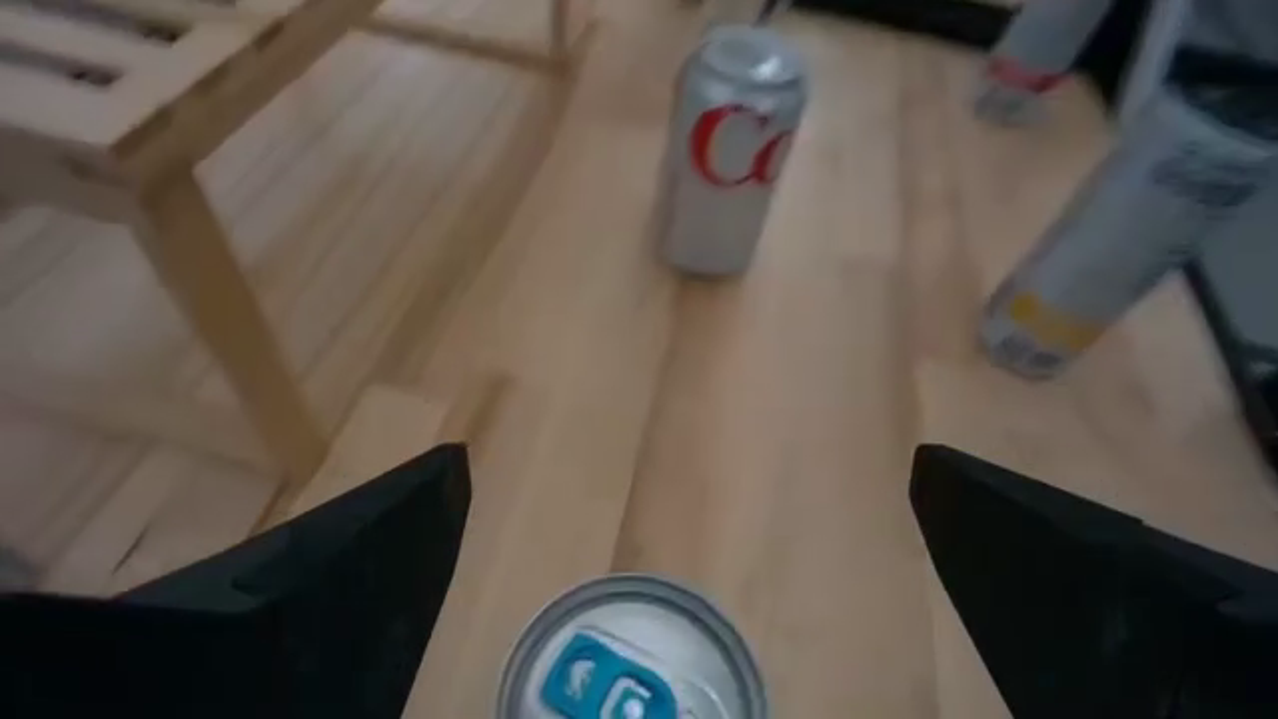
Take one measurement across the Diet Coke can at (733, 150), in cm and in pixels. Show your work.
Actual size ≈ 5.9 cm
Edge pixels: (669, 138), (784, 161)
Apparent size = sqrt((784 - 669)^2 + (161 - 138)^2) = 117 px
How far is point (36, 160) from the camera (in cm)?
15.0
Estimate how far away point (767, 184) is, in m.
0.335
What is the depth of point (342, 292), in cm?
34.5
